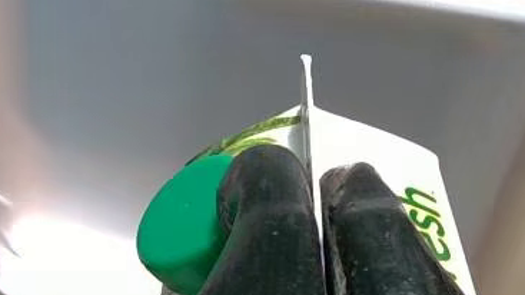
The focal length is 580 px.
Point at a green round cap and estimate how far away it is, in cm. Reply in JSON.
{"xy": [180, 235], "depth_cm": 10.4}
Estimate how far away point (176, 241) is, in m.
0.104
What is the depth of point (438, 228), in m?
0.128
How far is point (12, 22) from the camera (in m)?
0.347
